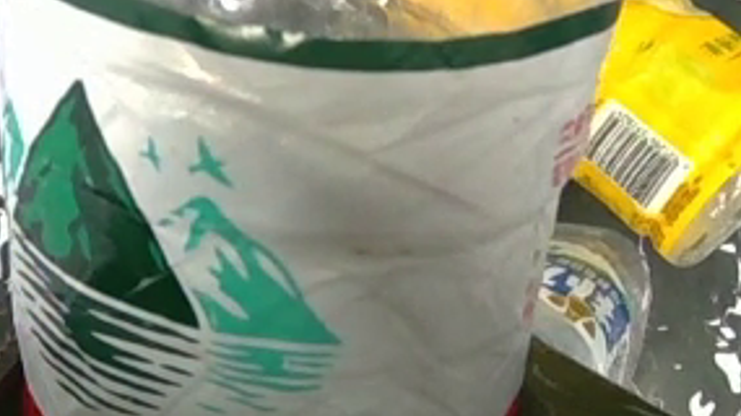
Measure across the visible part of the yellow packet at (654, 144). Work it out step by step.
True span: about 6.5 cm
Opposite edges: (609, 205), (737, 35)
Span in pixels = sqrt((737 - 609)^2 + (205 - 35)^2) = 213 px
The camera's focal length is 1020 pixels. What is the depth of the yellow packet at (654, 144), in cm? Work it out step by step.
Depth = focal length * true span / span in pixels = 1020 * 6.5 / 213 = 31.1 cm
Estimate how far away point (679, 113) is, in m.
0.298
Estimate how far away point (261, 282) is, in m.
0.071
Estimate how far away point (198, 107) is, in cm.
6.7
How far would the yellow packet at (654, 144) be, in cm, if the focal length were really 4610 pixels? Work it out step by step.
Depth = focal length * true span / span in pixels = 4610 * 6.5 / 213 = 140.7 cm
